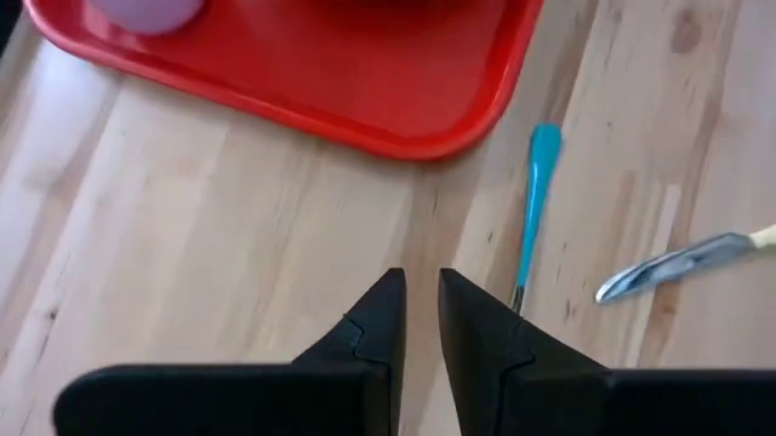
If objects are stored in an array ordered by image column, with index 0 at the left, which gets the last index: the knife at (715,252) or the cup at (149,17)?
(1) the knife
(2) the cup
1
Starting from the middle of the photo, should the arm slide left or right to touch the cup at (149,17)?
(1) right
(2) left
2
